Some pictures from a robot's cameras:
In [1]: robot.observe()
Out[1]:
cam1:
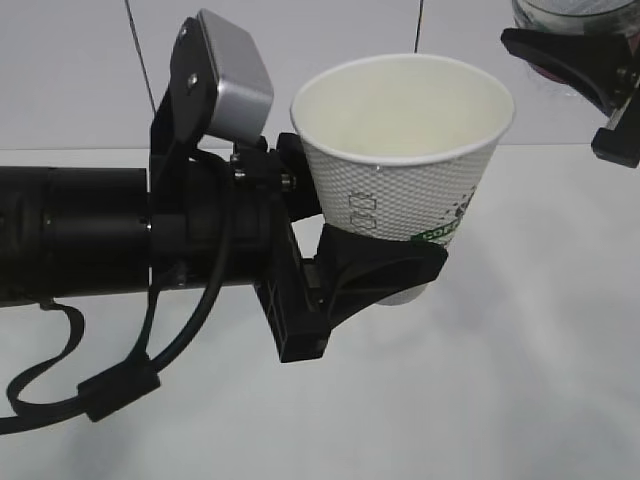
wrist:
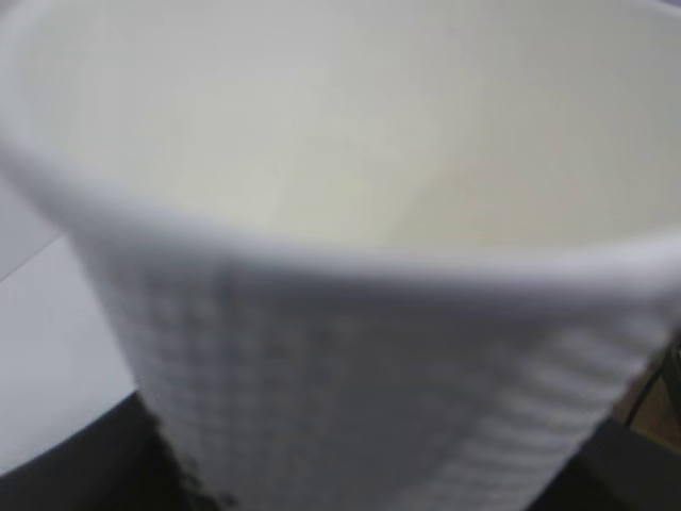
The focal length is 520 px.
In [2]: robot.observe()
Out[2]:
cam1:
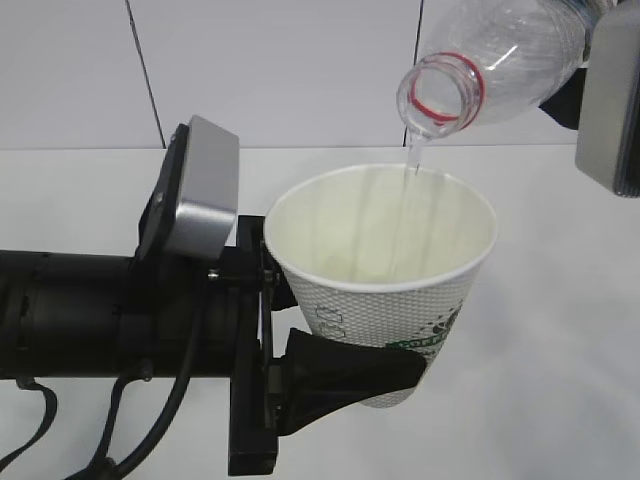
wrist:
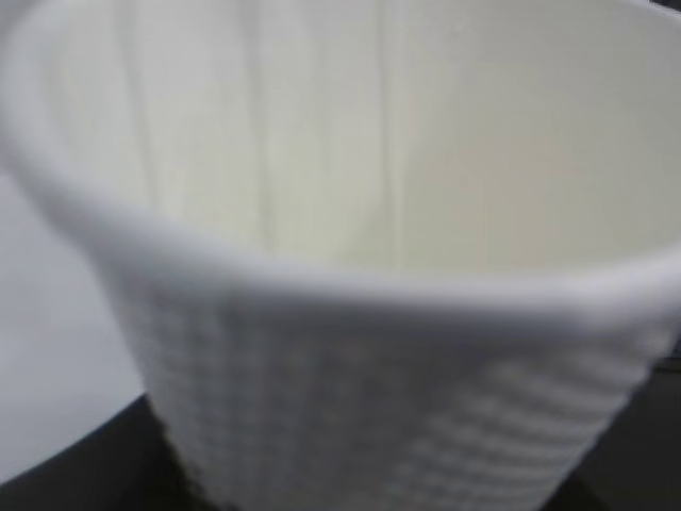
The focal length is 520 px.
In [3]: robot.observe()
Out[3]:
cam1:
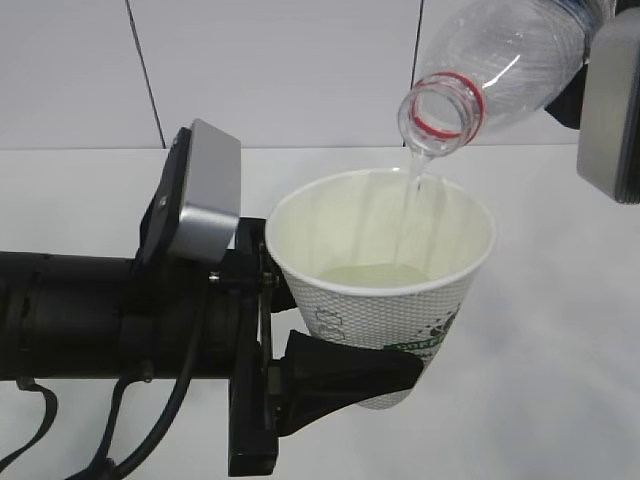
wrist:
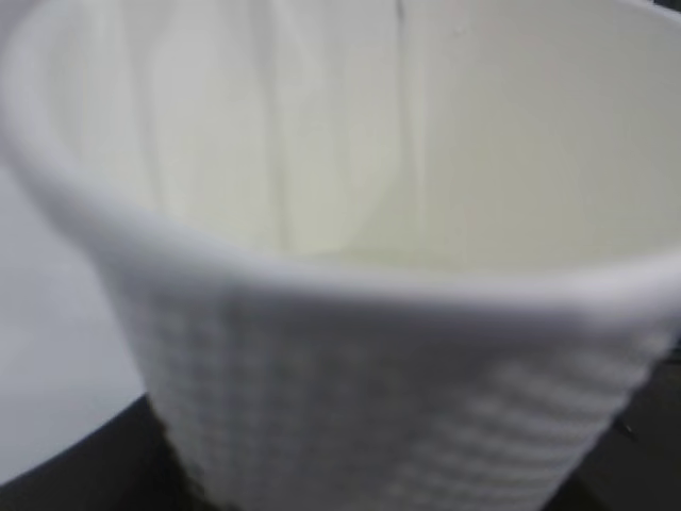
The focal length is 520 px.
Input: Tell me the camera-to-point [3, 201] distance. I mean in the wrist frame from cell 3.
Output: 62.3 cm, roughly.
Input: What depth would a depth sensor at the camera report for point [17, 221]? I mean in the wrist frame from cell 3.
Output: Approximately 59.0 cm.
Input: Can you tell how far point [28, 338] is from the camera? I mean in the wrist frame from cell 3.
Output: Depth: 44.3 cm.
